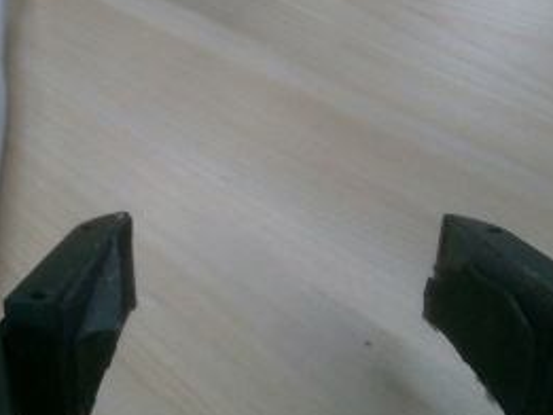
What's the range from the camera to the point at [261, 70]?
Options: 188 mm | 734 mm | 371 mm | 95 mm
188 mm
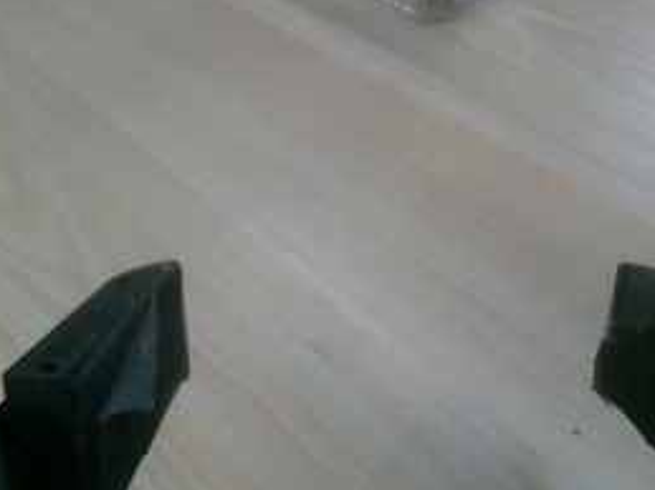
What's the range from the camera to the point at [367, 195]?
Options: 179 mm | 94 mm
179 mm
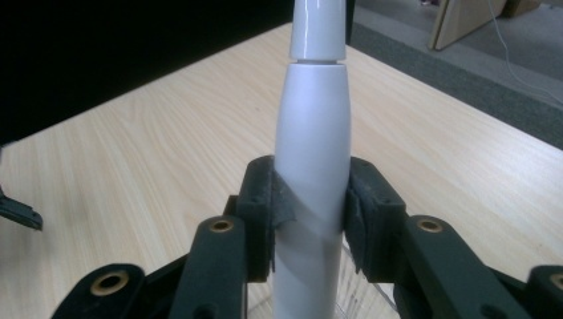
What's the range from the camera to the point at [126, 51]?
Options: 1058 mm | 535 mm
535 mm
